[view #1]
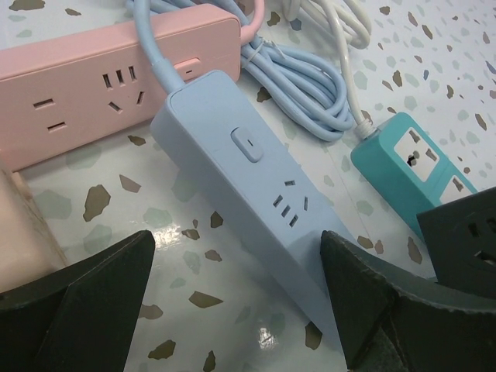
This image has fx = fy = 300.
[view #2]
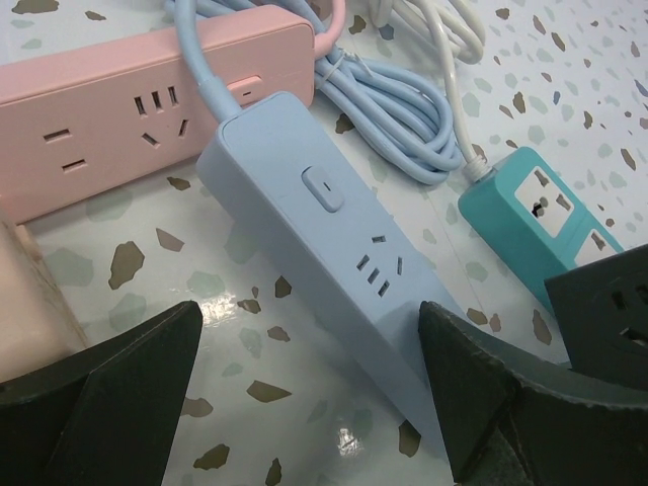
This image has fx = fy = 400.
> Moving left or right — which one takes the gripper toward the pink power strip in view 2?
Left
